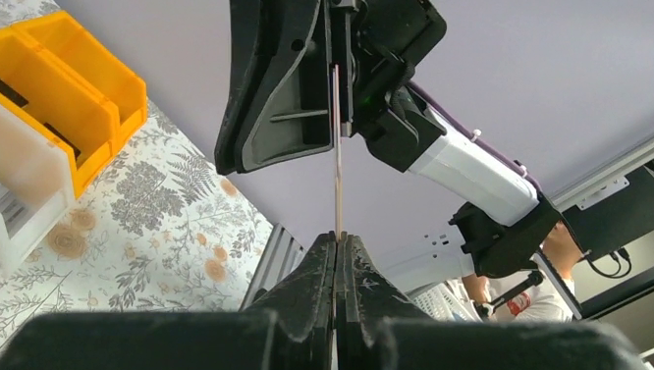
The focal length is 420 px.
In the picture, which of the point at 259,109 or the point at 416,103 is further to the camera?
the point at 416,103

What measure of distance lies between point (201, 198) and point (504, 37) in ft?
1.929

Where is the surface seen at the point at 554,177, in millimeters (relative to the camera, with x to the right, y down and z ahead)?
(445, -15, 803)

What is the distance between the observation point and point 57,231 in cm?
48.5

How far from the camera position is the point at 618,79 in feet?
2.362

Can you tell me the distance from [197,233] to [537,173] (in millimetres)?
635

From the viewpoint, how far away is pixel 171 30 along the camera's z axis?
0.770 metres

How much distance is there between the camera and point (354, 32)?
0.317 m

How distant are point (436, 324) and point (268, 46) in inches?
9.64

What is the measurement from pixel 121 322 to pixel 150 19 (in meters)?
0.847

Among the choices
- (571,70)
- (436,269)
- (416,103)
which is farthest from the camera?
(571,70)

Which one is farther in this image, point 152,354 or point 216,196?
point 216,196

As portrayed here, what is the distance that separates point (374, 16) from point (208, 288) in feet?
1.516

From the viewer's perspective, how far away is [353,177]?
85.8cm

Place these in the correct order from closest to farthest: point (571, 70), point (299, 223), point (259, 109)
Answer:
point (259, 109), point (571, 70), point (299, 223)

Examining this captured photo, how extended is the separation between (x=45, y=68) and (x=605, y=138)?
897mm

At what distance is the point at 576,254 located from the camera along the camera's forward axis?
0.998 meters

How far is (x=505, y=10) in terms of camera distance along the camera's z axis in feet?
2.265

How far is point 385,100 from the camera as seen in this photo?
34.8 cm

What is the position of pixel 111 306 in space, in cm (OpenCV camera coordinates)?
(-24.2, 13.7, 48.0)

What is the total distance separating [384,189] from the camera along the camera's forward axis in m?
0.865

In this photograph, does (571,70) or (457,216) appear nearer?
(457,216)

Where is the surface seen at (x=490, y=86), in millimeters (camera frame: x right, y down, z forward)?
(293, -175, 743)
